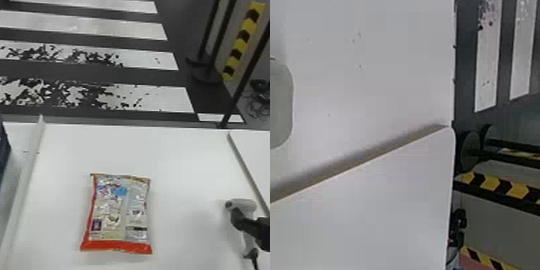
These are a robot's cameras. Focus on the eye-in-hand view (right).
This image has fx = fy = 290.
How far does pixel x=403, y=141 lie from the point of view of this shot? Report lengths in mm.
approx. 420 millimeters
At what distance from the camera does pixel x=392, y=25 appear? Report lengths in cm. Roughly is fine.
approx. 37 centimeters
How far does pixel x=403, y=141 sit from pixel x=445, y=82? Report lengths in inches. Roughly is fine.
approx. 5 inches
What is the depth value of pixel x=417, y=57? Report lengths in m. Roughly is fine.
approx. 0.42 meters
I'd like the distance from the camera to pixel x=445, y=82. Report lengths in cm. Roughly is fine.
approx. 49 centimeters
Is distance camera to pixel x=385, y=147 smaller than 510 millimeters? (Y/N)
Y
